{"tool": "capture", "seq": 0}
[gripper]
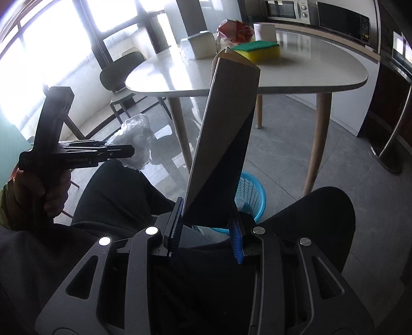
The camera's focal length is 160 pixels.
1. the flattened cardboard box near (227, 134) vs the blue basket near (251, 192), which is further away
blue basket
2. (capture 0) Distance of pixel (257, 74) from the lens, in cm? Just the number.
9.5
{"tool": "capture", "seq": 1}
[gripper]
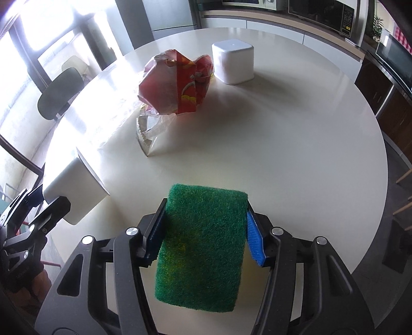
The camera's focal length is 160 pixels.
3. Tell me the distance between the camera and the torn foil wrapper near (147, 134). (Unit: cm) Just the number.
16.9
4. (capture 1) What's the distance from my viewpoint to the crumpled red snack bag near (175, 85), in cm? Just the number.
15.9
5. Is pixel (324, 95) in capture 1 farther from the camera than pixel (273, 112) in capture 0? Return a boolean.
false
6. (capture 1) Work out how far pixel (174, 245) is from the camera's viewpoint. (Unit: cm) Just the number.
8.9
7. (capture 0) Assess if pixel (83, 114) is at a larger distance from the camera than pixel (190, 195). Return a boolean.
true
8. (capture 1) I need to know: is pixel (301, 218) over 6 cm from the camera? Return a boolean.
true
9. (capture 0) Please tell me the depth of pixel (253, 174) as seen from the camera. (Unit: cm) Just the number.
92.1
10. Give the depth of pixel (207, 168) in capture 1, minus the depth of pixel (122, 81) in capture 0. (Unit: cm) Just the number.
-113.6
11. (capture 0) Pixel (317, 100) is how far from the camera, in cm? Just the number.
33.2
